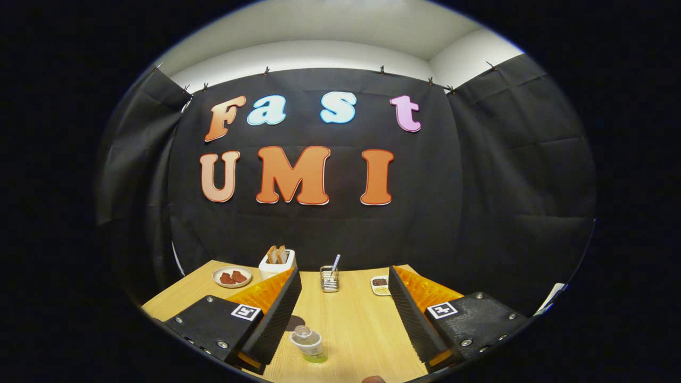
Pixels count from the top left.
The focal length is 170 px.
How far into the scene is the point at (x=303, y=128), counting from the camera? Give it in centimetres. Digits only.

79.4

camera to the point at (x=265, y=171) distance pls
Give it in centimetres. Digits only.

77.4

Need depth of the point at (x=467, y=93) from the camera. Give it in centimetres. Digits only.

71.7

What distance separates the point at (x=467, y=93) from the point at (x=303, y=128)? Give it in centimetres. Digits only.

109.2

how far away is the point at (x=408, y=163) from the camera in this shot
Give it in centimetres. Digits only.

83.4

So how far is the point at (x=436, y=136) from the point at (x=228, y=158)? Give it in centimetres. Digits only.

118.1

